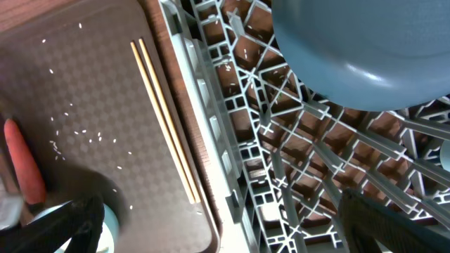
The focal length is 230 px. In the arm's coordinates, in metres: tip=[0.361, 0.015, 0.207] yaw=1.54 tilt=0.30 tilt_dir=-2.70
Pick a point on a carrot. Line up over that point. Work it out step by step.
Carrot: pixel (31, 185)
Spot straight below the gripper: (246, 126)
Error right in the image ≈ -0.326 m
Error up in the image ≈ -0.098 m
Image right, in the arm's axes = (cos(yaw), sin(yaw)) = (cos(1.54), sin(1.54)) = (0.031, 1.000)
Image up, in the arm's axes = (-sin(yaw), cos(yaw)) = (-1.000, 0.031)
Move = error right × image right + error up × image up = -0.326 × (0.031, 1.000) + (-0.098) × (-1.000, 0.031) = (0.088, -0.329) m
Target = tip + move = (0.361, 0.015) + (0.088, -0.329) = (0.449, -0.314) m
Length of the move = √(0.088² + (-0.329)²) = 0.341 m
Lined up to begin with (within 0.02 m)? 0.341 ≥ 0.02, so no
